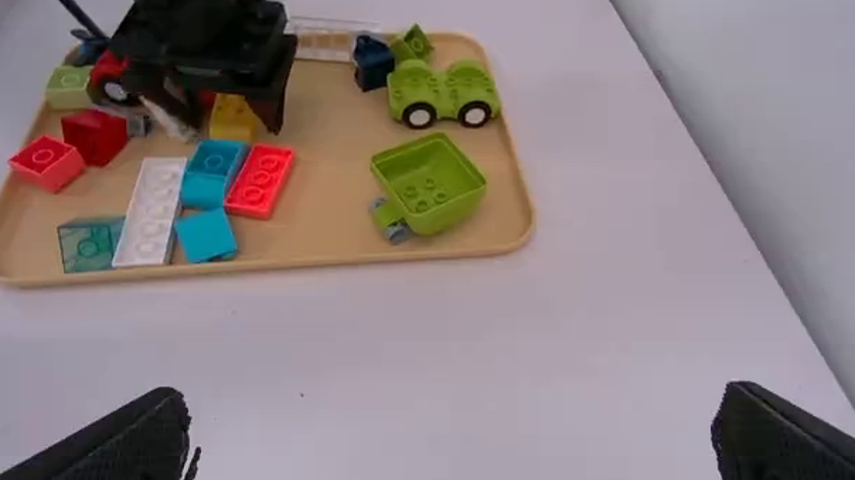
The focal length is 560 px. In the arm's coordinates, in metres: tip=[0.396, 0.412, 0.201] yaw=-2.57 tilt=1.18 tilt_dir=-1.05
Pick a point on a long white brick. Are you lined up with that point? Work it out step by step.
Long white brick: pixel (150, 211)
Spot straight below the gripper: below the picture
Error right in the picture ≈ -0.191 m
Error up in the picture ≈ 0.222 m
Picture right, in the arm's axes = (cos(yaw), sin(yaw)) = (cos(-2.57), sin(-2.57)) = (-0.841, -0.541)
Picture up, in the arm's axes = (-sin(yaw), cos(yaw)) = (0.541, -0.841)
Move = error right × picture right + error up × picture up = -0.191 × (-0.841, -0.541) + 0.222 × (0.541, -0.841) = (0.281, -0.083) m
New position = tip + move = (0.396, 0.412) + (0.281, -0.083) = (0.677, 0.329) m
Length of the move = √(0.281² + (-0.083)²) = 0.293 m
Lined up (within 0.02 m)? 0.293 ≥ 0.02, so no
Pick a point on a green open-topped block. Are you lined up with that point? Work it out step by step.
Green open-topped block: pixel (429, 183)
Spot straight below the gripper: below the picture
Error right in the picture ≈ 0.003 m
Error up in the picture ≈ 0.254 m
Picture right, in the arm's axes = (cos(yaw), sin(yaw)) = (cos(-2.57), sin(-2.57)) = (-0.841, -0.541)
Picture up, in the arm's axes = (-sin(yaw), cos(yaw)) = (0.541, -0.841)
Move = error right × picture right + error up × picture up = 0.003 × (-0.841, -0.541) + 0.254 × (0.541, -0.841) = (0.135, -0.215) m
New position = tip + move = (0.396, 0.412) + (0.135, -0.215) = (0.531, 0.197) m
Length of the move = √(0.135² + (-0.215)²) = 0.254 m
Lined up (within 0.02 m)? 0.254 ≥ 0.02, so no
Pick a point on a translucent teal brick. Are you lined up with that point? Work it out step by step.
Translucent teal brick: pixel (91, 244)
Spot straight below the gripper: below the picture
Error right in the picture ≈ -0.220 m
Error up in the picture ≈ 0.192 m
Picture right, in the arm's axes = (cos(yaw), sin(yaw)) = (cos(-2.57), sin(-2.57)) = (-0.841, -0.541)
Picture up, in the arm's axes = (-sin(yaw), cos(yaw)) = (0.541, -0.841)
Move = error right × picture right + error up × picture up = -0.220 × (-0.841, -0.541) + 0.192 × (0.541, -0.841) = (0.289, -0.042) m
New position = tip + move = (0.396, 0.412) + (0.289, -0.042) = (0.685, 0.370) m
Length of the move = √(0.289² + (-0.042)²) = 0.292 m
Lined up (within 0.02 m)? 0.292 ≥ 0.02, so no
